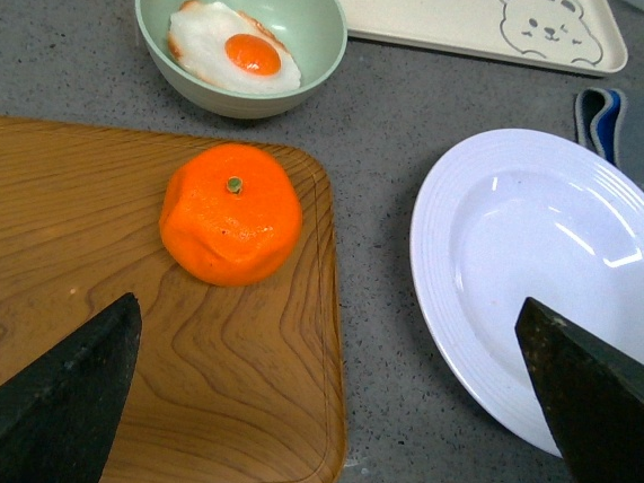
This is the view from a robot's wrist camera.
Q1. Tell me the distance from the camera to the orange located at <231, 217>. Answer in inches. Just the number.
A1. 8.3

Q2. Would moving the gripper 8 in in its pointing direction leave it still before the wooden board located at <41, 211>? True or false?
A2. false

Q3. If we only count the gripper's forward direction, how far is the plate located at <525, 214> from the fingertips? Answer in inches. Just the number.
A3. 8.1

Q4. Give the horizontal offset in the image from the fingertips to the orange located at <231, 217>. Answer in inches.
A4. left 1.3

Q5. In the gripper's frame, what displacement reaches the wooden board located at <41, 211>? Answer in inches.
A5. left 5.6, down 1.9 and forward 5.5

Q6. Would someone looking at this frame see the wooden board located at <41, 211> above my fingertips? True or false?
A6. true

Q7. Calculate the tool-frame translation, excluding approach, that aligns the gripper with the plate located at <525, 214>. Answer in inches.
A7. right 6.5 and down 3.3

